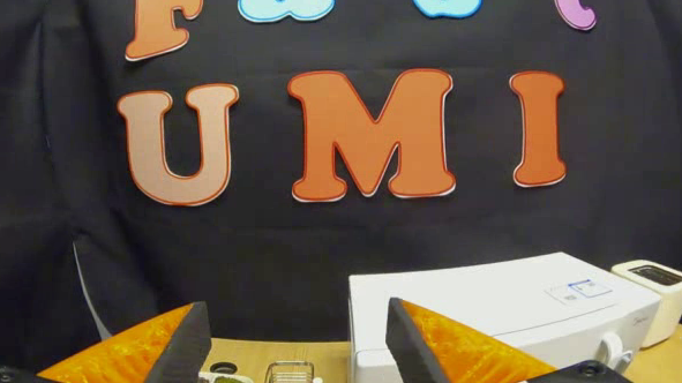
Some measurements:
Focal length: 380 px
- Tell me the distance from the viewpoint to the spot at (47, 247). Answer in cm. Round it. Reply in plain English.
- Depth: 71 cm.
- For this photo, is the white box-shaped microwave oven located at (511, 295) or the spot at (329, 132) closer to the camera? Reply in plain English.
- That's the white box-shaped microwave oven located at (511, 295).
- Distance, the white box-shaped microwave oven located at (511, 295) to the spot at (315, 179) (cm)? Round it. Reply in plain English.
- Best guess: 50 cm.
- What depth would a depth sensor at the camera report for the spot at (54, 217) (cm)? Round it. Reply in plain English.
- About 75 cm from the camera.
- Estimate how far from the lens the spot at (462, 147) is. Answer in cm. Round it. Reply in plain English.
- Around 83 cm.
